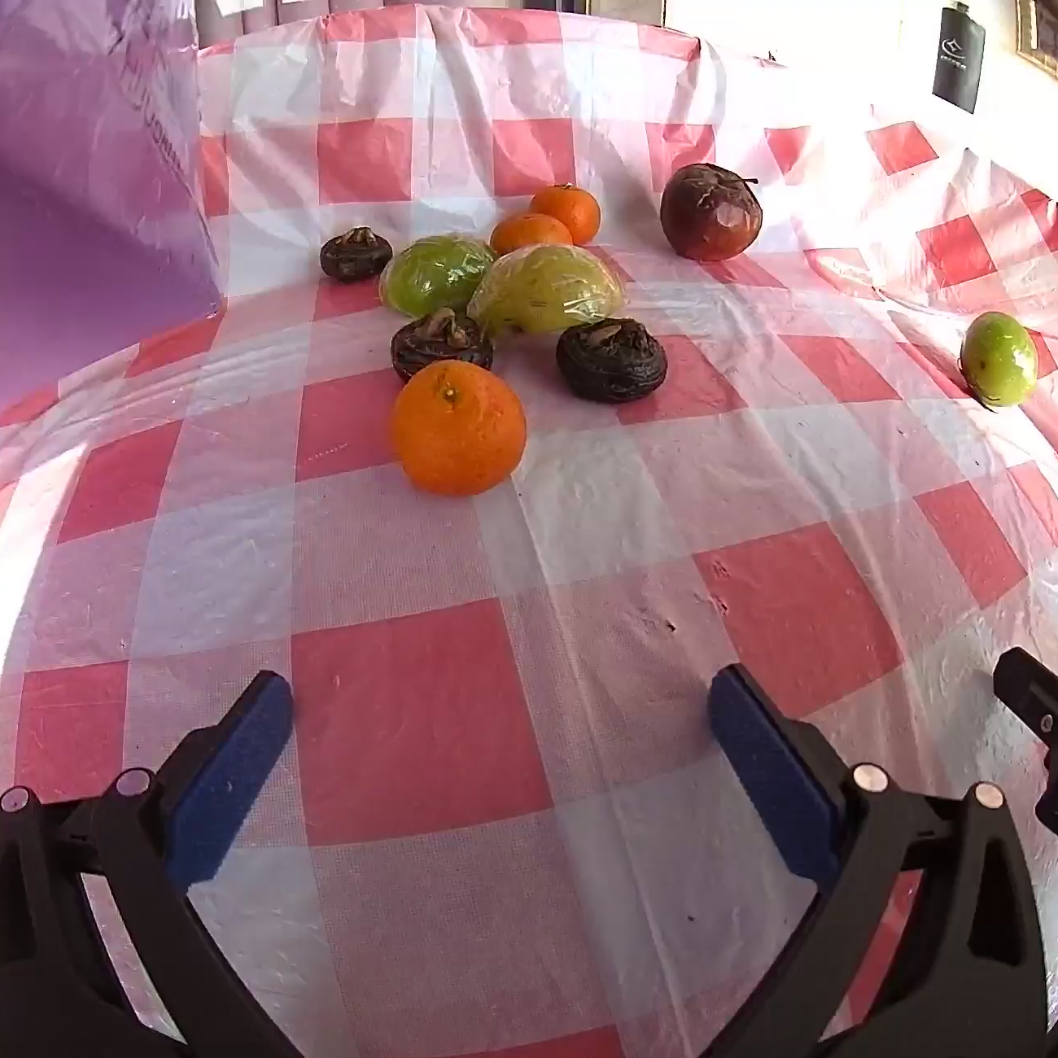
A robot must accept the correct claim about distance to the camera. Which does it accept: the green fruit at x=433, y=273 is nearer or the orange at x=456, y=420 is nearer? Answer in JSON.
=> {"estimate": "the orange is nearer"}
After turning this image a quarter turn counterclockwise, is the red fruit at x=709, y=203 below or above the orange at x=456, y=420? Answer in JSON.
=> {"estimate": "above"}
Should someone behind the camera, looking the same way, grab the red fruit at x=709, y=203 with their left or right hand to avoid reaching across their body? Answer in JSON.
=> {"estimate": "right"}
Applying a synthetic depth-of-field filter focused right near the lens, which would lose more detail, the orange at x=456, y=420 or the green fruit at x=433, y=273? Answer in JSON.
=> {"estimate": "the green fruit"}
